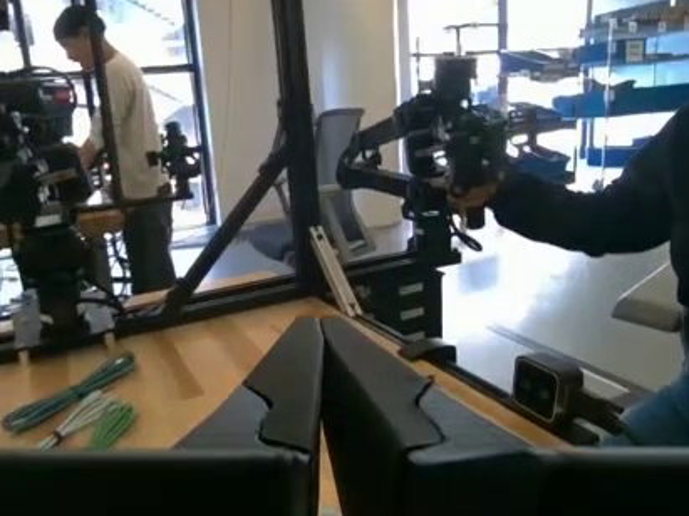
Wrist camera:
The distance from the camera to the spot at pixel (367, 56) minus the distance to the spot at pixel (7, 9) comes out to 0.91 m.
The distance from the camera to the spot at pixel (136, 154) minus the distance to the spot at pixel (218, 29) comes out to -2.01 m.
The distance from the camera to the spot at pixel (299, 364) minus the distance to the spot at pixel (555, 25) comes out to -4.91 m.
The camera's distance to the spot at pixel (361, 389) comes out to 0.08 m.
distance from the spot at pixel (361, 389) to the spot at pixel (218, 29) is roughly 4.39 m
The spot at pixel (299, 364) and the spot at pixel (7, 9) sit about 4.46 m from each other.
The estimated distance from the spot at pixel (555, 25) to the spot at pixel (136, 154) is 4.32 m.
